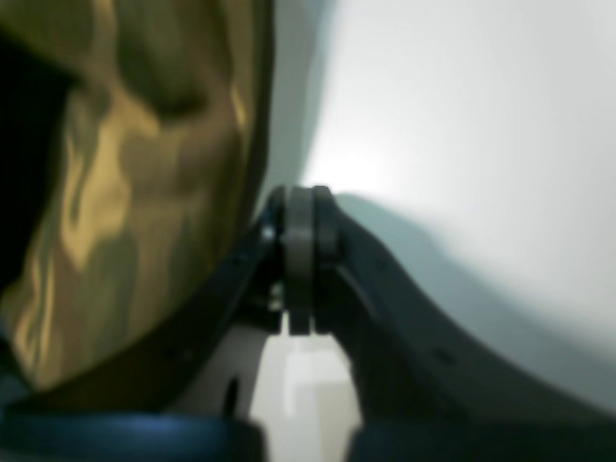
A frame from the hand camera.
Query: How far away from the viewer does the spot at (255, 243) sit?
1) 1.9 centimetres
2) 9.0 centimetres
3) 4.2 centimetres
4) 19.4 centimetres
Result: 2)
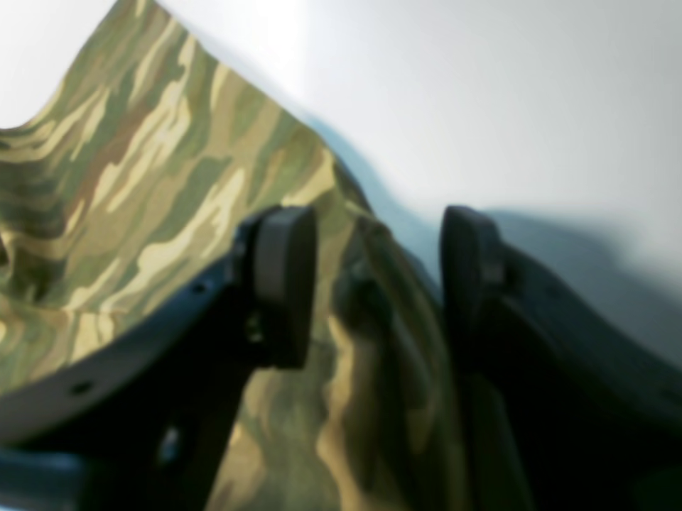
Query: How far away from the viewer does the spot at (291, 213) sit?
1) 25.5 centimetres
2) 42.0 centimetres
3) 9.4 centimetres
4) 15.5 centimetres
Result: 3)
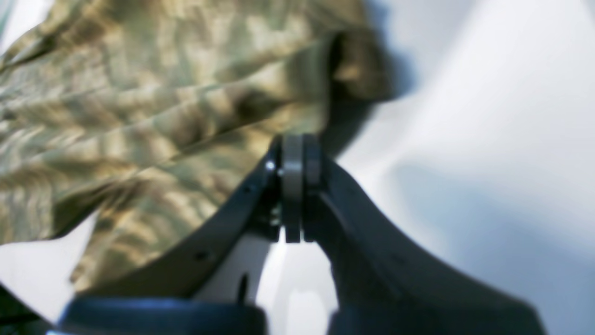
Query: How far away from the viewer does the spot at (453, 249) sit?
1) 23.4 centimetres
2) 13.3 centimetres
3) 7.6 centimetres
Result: 2)
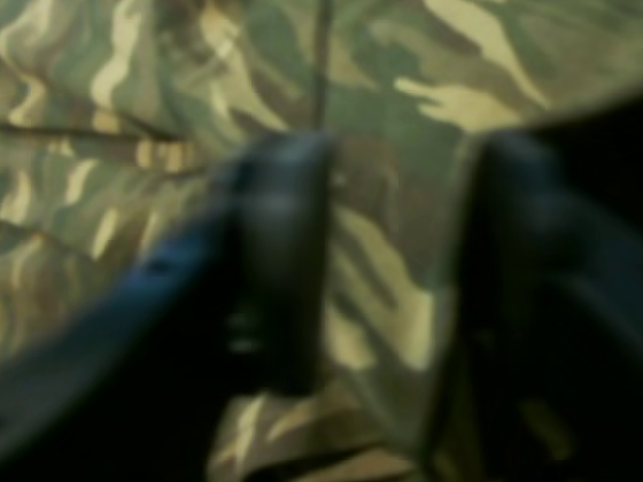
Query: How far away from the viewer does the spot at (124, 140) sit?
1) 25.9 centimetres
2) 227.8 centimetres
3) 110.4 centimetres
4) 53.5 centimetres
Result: 1)
